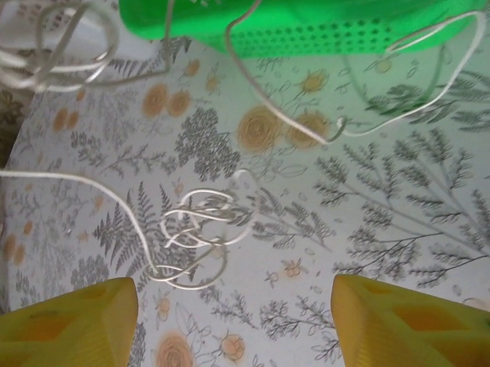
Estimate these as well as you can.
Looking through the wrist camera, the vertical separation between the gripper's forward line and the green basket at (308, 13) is 75 millimetres up.
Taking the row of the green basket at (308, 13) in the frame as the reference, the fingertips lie below it.
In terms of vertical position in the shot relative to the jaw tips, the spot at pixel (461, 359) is further down.
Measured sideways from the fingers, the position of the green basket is 34 millimetres to the right.
